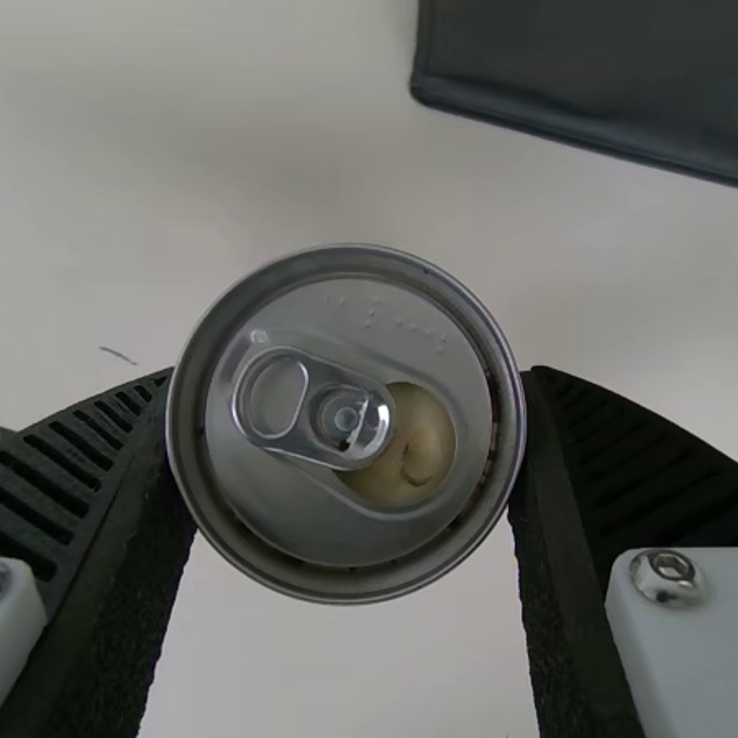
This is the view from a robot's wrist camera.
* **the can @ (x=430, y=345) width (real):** 5.3 cm
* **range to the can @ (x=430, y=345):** 10.1 cm
